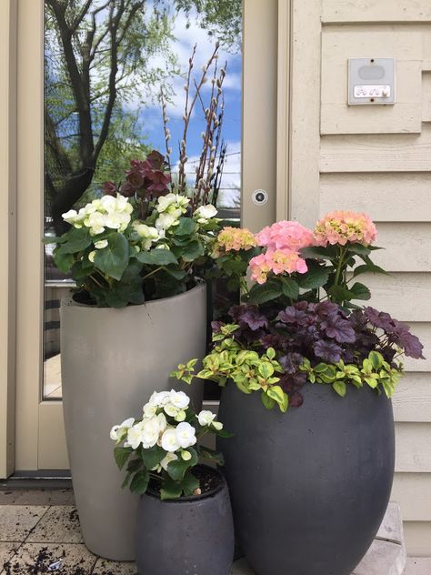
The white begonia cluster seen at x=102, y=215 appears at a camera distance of 205 centimeters.
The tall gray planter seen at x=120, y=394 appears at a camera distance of 211 centimeters.
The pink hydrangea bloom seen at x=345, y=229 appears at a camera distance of 207 centimeters.
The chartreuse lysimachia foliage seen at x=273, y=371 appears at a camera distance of 199 centimeters.
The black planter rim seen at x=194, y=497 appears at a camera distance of 192 centimeters.
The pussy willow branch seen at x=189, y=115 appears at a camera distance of 280 centimeters.
